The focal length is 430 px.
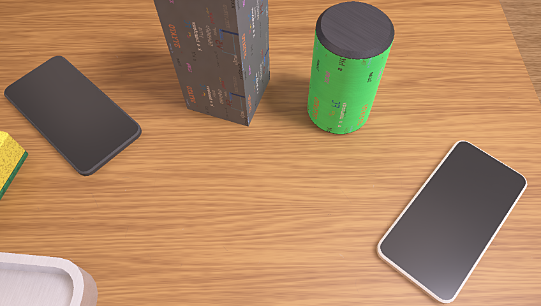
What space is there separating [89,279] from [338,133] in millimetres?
269

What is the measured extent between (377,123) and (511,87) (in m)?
0.161

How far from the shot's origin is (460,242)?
38.0cm

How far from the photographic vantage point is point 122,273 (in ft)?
1.242

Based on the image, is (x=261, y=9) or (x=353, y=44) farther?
(x=261, y=9)

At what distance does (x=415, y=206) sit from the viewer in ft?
1.303

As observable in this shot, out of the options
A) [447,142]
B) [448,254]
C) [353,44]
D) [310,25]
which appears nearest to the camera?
[353,44]

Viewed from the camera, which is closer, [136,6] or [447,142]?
[447,142]

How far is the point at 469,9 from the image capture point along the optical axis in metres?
0.536

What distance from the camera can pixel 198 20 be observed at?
1.114 ft

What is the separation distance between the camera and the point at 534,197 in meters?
0.409

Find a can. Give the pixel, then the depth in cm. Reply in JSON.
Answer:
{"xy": [348, 65], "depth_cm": 35.2}

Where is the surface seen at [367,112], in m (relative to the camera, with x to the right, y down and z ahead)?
(0.098, -0.041, 0.429)

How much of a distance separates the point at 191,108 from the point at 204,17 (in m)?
0.144

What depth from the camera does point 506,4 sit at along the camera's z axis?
1.657 m

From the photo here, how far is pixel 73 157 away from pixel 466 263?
1.257 feet

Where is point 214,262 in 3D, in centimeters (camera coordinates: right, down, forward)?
(-5.0, 9.8, 38.2)

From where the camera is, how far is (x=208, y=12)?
0.328 m

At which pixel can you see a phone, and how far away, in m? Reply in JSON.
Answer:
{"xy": [73, 115], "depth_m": 0.454}
